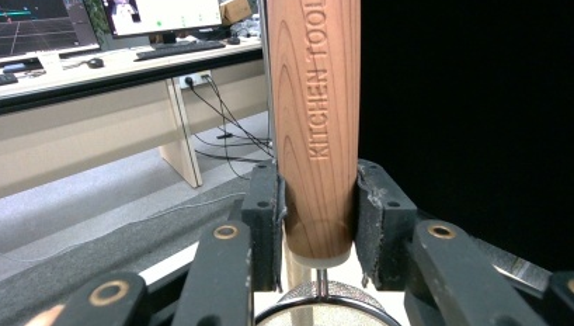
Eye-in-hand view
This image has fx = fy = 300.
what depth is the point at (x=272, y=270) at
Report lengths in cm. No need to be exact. 8 cm.
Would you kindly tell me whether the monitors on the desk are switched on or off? Switched on
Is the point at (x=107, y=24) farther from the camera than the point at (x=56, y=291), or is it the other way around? The point at (x=107, y=24).
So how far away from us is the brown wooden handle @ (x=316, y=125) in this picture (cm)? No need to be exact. 9 cm.
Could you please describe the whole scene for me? A dark gripper is holding a kitchen tool by its wood-grained handle, with a metal part visible below it. In the background on the left, there is a long desk with monitors, a keyboard and cables hanging beneath it. The right side of the background is mostly black.
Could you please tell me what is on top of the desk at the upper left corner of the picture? A computer monitor
